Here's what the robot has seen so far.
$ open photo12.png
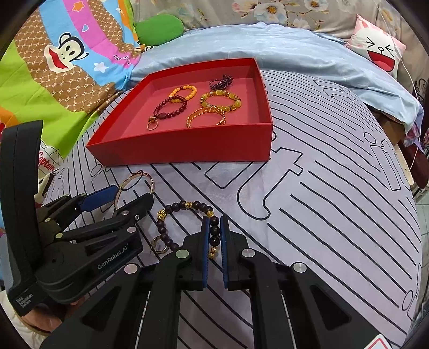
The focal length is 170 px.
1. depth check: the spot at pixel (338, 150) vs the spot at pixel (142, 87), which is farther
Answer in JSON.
{"answer": "spot at pixel (142, 87)"}
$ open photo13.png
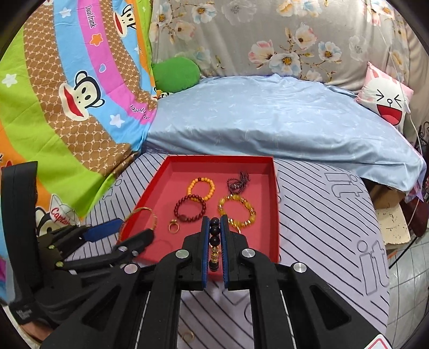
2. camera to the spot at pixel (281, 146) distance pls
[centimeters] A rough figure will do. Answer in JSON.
{"answer_cm": 45}
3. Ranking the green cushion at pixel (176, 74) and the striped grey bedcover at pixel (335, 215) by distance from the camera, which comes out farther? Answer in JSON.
{"answer": "green cushion"}
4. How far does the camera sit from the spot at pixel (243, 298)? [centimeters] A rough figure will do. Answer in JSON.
{"answer_cm": 19}
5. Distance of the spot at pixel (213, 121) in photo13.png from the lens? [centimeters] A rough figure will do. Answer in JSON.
{"answer_cm": 52}
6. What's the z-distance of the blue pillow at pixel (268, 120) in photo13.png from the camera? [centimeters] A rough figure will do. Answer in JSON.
{"answer_cm": 49}
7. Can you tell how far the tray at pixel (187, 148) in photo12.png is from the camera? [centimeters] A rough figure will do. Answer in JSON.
{"answer_cm": 17}
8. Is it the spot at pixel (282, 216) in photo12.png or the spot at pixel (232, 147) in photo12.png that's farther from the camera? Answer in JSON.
{"answer": "spot at pixel (232, 147) in photo12.png"}
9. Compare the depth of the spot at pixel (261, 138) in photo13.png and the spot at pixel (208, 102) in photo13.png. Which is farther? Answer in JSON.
{"answer": "spot at pixel (208, 102) in photo13.png"}
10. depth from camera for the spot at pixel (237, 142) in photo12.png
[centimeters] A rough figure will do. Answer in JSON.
{"answer_cm": 15}
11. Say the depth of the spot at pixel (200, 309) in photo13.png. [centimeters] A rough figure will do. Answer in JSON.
{"answer_cm": 18}
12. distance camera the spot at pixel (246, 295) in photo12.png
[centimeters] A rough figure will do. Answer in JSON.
{"answer_cm": 11}
